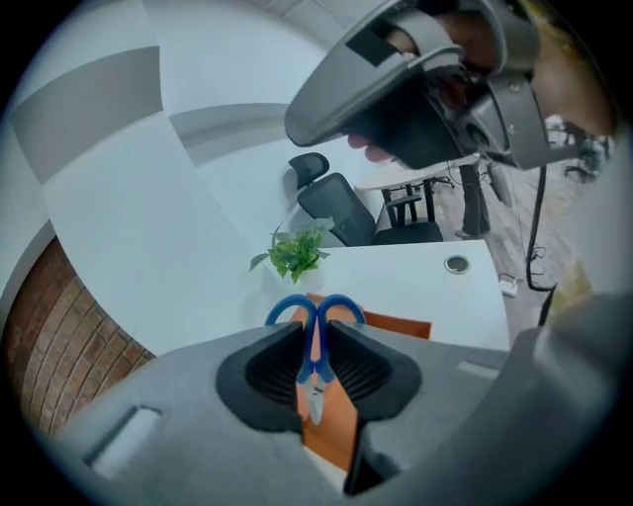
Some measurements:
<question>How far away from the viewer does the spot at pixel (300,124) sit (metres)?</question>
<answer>I'd estimate 0.070m.</answer>
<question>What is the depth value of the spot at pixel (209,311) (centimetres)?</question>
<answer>That's 34.3cm.</answer>
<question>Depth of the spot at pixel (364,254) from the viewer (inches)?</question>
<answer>Around 18.8in.</answer>
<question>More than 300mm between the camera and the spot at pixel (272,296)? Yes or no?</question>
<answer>Yes</answer>
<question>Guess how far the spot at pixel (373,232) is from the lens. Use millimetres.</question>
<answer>I'd estimate 1016mm.</answer>
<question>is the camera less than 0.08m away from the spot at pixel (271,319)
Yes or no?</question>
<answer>No</answer>
